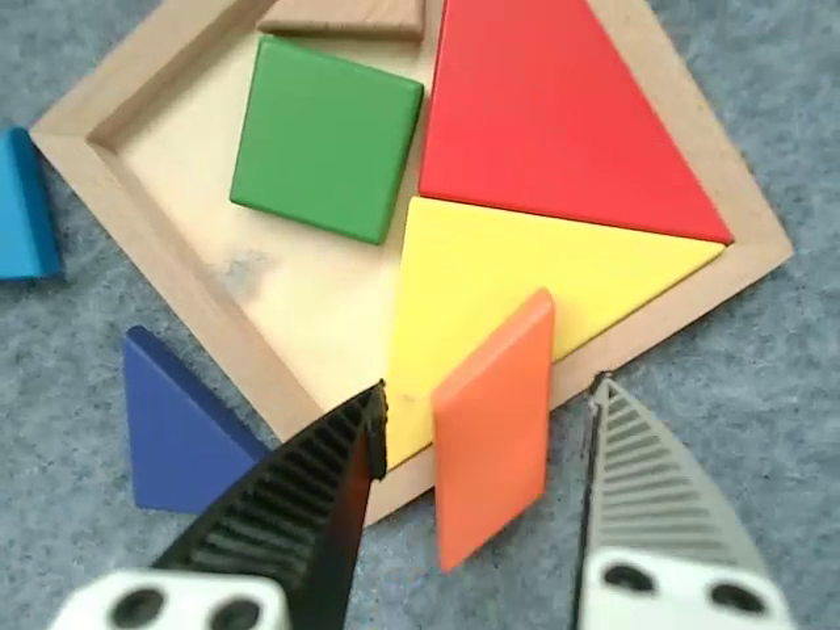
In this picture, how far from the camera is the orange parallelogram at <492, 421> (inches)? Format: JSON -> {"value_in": 5.1}
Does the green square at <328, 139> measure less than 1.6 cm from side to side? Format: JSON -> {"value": false}
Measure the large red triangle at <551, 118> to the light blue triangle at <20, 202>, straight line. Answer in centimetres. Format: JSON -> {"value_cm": 12.0}
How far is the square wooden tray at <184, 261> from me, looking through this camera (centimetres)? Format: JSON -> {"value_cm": 13.8}
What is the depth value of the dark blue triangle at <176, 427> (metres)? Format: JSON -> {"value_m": 0.146}
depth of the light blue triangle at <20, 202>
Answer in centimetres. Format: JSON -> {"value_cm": 13.6}
